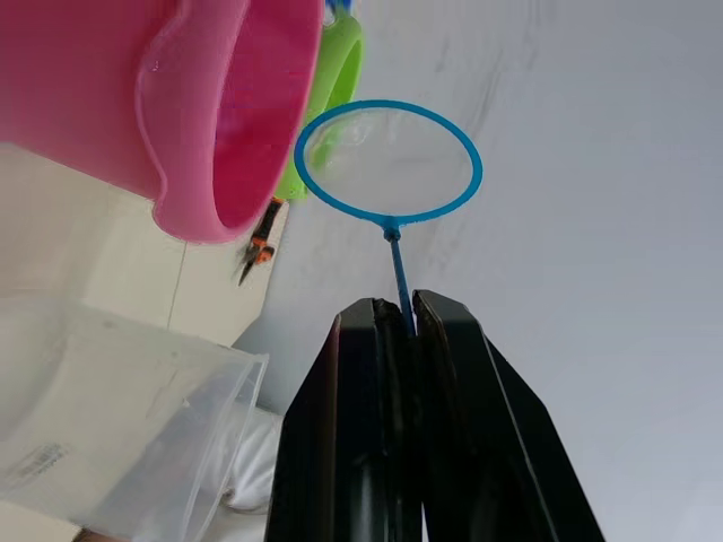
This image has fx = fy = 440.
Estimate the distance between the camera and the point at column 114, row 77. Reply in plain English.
Around 4.6 inches.
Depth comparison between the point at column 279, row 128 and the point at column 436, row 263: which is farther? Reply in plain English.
The point at column 436, row 263, I'd say.
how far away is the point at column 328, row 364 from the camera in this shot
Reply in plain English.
The depth is 2.8 inches.
